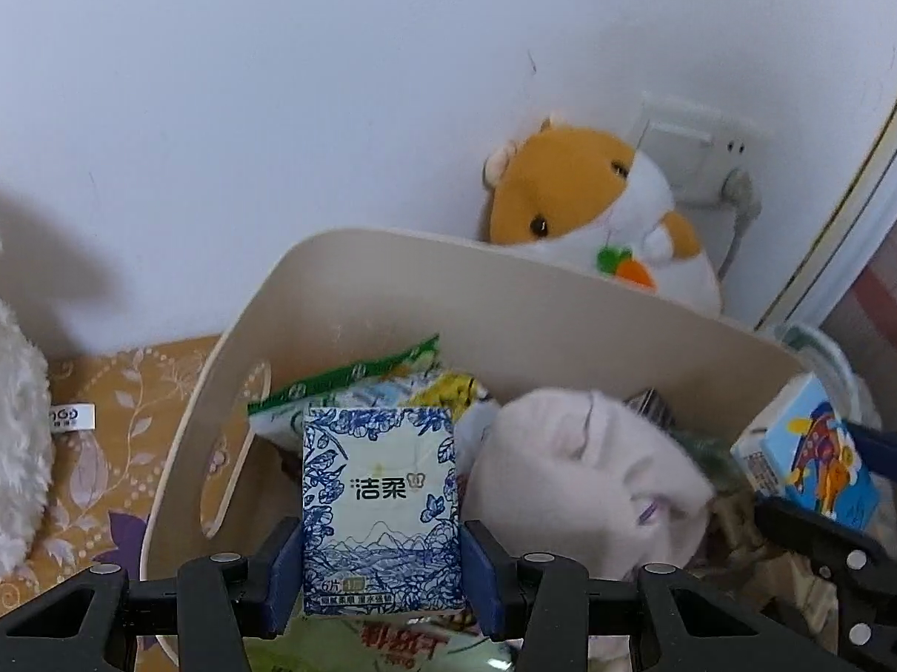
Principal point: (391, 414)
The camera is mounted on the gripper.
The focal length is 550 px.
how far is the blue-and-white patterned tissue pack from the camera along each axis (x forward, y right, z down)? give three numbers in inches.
(5.3, -0.1, 0.6)
